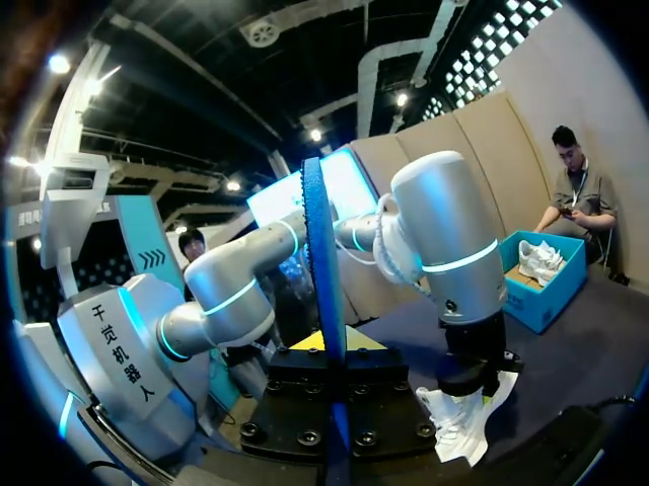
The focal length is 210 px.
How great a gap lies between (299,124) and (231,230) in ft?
10.50

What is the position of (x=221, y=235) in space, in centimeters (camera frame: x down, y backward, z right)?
(-17.5, -244.3, -150.9)

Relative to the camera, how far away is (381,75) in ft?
11.56

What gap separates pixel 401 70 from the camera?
134.59 inches

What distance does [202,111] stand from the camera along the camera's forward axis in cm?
258.5

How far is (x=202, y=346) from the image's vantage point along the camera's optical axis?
1.097 feet

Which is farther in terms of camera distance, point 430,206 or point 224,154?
point 224,154

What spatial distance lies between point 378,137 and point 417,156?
500 millimetres

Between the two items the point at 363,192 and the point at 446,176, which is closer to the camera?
the point at 446,176

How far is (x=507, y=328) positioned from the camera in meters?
0.46

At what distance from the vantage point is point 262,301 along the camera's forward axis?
1.228 ft

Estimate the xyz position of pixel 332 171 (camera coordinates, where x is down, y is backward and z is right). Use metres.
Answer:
(-0.687, -1.806, -0.063)

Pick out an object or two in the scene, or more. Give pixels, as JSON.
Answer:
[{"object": "shoe", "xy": [461, 420]}, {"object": "insole", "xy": [318, 293]}]

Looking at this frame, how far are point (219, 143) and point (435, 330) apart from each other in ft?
15.75

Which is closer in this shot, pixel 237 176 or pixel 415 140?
pixel 415 140

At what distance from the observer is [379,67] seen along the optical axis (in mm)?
3263

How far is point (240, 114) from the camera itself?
322.6 cm

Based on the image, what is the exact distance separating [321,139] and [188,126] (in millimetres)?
2917
